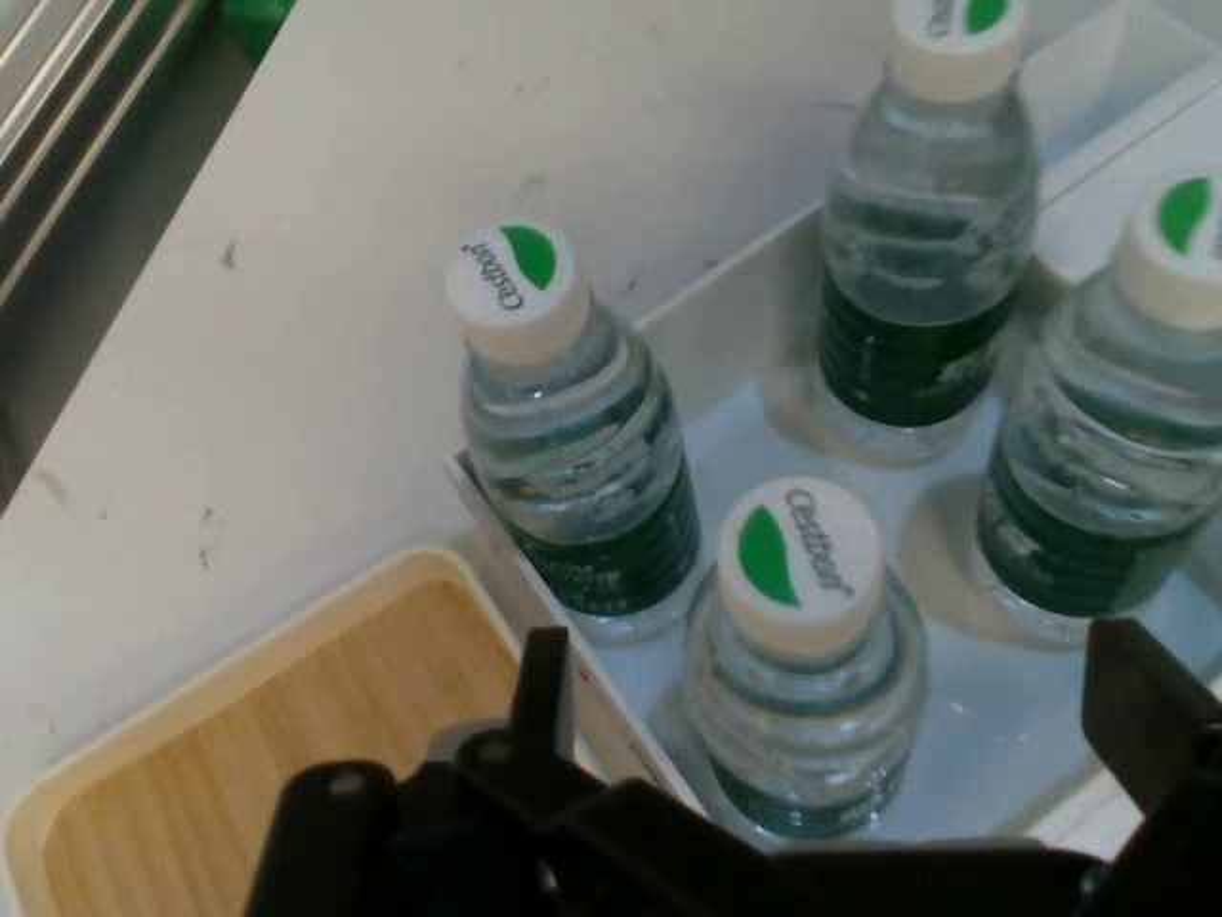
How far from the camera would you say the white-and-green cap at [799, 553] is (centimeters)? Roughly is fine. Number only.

22

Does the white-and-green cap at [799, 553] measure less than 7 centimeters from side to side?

Yes.

